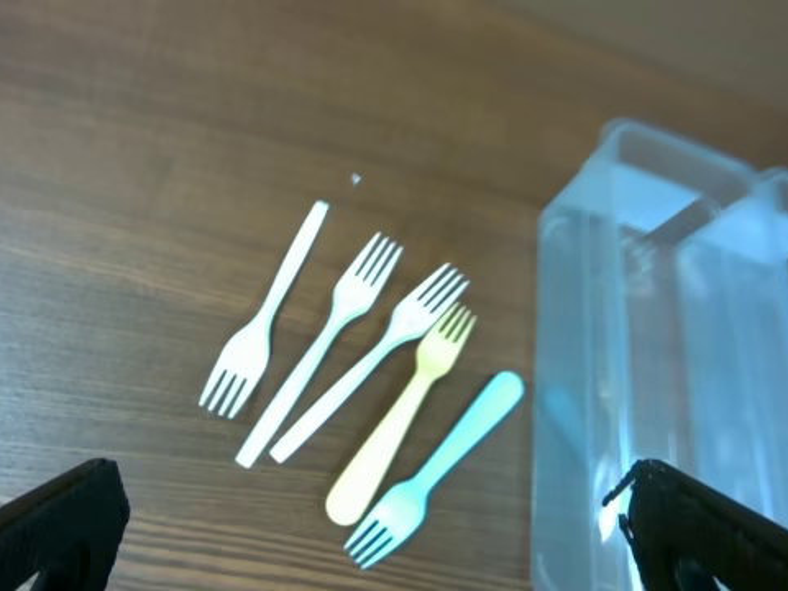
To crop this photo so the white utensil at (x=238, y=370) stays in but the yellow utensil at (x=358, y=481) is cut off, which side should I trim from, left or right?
Right.
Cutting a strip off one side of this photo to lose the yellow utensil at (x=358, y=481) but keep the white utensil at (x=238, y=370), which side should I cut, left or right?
Right.
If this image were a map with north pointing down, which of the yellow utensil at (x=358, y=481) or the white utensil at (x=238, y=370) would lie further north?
The yellow utensil.
